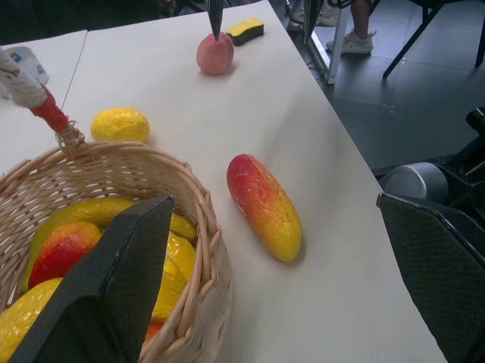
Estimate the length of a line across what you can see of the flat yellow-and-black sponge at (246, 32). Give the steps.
Real size ~ 3.8 cm
Edge pixels: (241, 22), (250, 40)
Size in the image = sqrt((250 - 241)**2 + (40 - 22)**2) = 20 px
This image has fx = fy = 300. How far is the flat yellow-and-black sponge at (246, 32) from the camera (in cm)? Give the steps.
Distance from the camera = focal length * real size / size in the image = 300 * 3.8 / 20 = 57.0 cm
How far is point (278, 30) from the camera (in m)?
0.61
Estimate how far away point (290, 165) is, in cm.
37.2
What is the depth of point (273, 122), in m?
0.43
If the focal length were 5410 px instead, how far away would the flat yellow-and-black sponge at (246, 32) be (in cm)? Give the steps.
Distance from the camera = focal length * real size / size in the image = 5410 * 3.8 / 20 = 1027.9 cm
